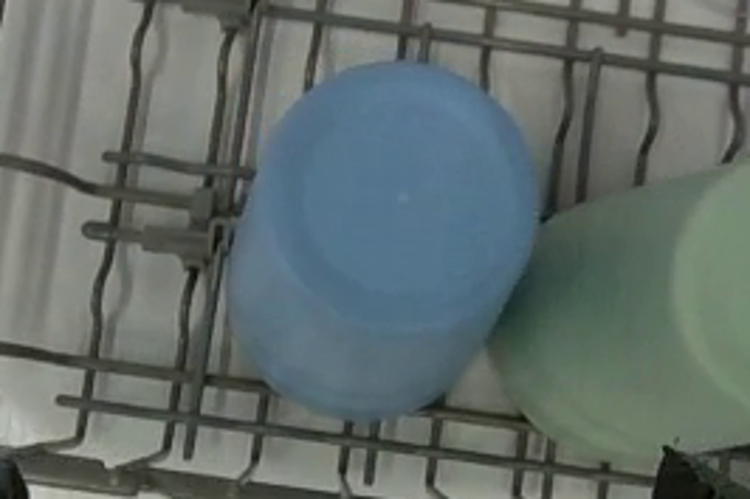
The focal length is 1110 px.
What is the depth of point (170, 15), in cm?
37.6
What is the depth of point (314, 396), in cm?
30.8
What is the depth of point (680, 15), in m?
0.382
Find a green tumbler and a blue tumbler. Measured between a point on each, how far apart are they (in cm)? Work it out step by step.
Green tumbler: at (731, 308), depth ≈ 23.2 cm
Blue tumbler: at (384, 232), depth ≈ 22.9 cm
Gap across the image ≈ 7.5 cm
Depth gap = 23.2 − 22.9 = 0.3 cm
Total distance = √(gap across the image² + depth gap²) = √(7.5² + 0.3²) = 7.5 cm
